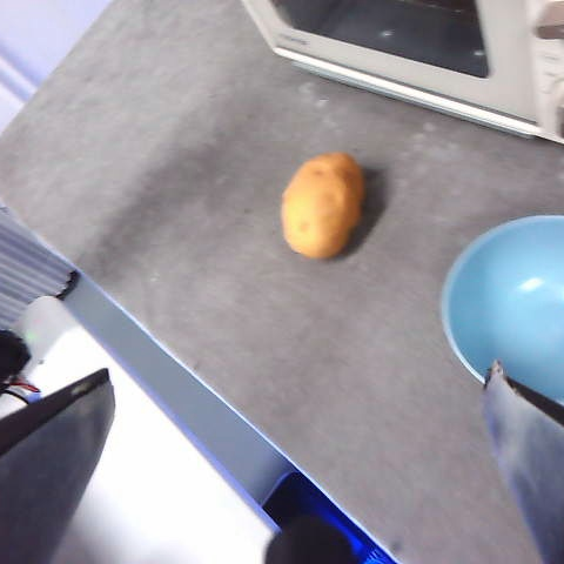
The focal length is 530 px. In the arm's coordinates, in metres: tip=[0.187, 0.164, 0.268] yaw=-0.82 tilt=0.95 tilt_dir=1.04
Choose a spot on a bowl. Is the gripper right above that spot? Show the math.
Bowl: pixel (552, 306)
Where the gripper would land: (444, 511)
Offset right in the picture ≈ 0.092 m
Offset up in the picture ≈ 0.126 m
Picture right, in the arm's axes = (cos(yaw), sin(yaw)) = (cos(-0.82), sin(-0.82)) = (0.682, -0.731)
Picture up, in the arm's axes = (-sin(yaw), cos(yaw)) = (0.731, 0.682)
Move = offset right × picture right + offset up × picture up = 0.092 × (0.682, -0.731) + 0.126 × (0.731, 0.682) = (0.155, 0.019) m
Goal = tip + move = (0.187, 0.164) + (0.155, 0.019) = (0.342, 0.183) m
Distance to move = √(0.155² + 0.019²) = 0.156 m
Lined up (within 0.02 m)? 0.156 ≥ 0.02, so no
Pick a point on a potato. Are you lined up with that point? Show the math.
Potato: pixel (323, 206)
Where the gripper would land: (444, 511)
Offset right in the picture ≈ -0.058 m
Offset up in the picture ≈ 0.219 m
Picture right, in the arm's axes = (cos(yaw), sin(yaw)) = (cos(-0.82), sin(-0.82)) = (0.682, -0.731)
Picture up, in the arm's axes = (-sin(yaw), cos(yaw)) = (0.731, 0.682)
Move = offset right × picture right + offset up × picture up = -0.058 × (0.682, -0.731) + 0.219 × (0.731, 0.682) = (0.121, 0.192) m
Goal = tip + move = (0.187, 0.164) + (0.121, 0.192) = (0.308, 0.356) m
Distance to move = √(0.121² + 0.192²) = 0.227 m
Lined up (within 0.02 m)? 0.227 ≥ 0.02, so no
